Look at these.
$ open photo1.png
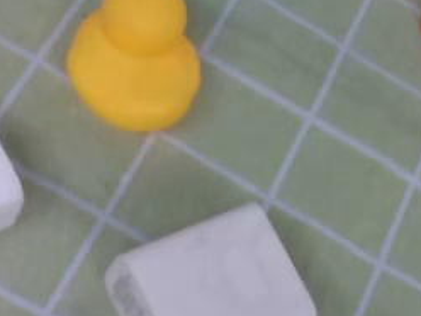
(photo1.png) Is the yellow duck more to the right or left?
Left.
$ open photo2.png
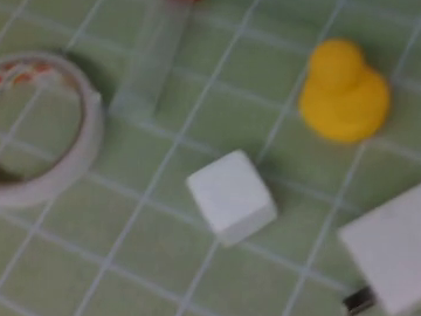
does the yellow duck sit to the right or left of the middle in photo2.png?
Right.
